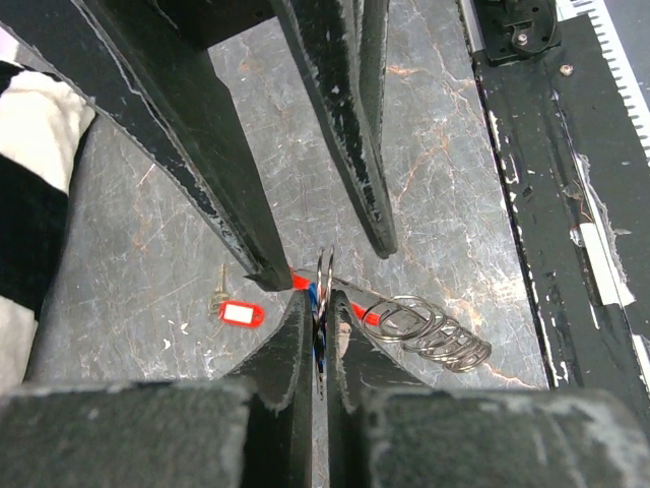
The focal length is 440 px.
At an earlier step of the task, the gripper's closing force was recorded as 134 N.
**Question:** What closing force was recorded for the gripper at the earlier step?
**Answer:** 134 N

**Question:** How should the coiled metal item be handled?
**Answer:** It should be lifted gently without pulling on its loops, so that the coil is not stretched or tangled.

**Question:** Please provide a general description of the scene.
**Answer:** Dark gripper parts extend into view above a grey, marble-patterned surface. A key with a tag and a coiled metal item lie on the surface, while shiny metal is visible between the gripper's jaws. Black-and-white fabric appears on the left, and a dark strip with worn edges runs along the right.

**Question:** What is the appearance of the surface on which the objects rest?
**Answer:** A grey, marble-patterned surface

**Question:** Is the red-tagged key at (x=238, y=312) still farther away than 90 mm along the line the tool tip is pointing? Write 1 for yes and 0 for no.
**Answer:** 1

